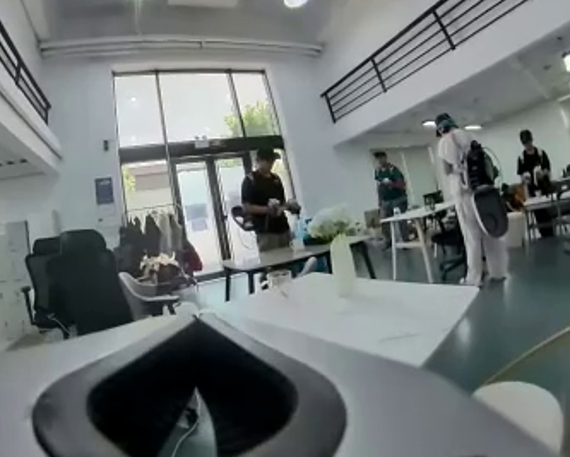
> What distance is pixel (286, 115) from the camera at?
about 507.6 centimetres
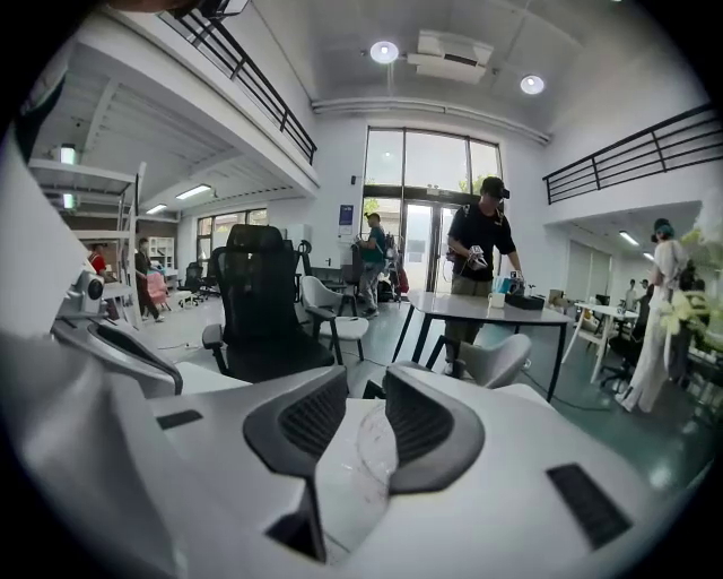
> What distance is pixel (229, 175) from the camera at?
about 246.1 centimetres
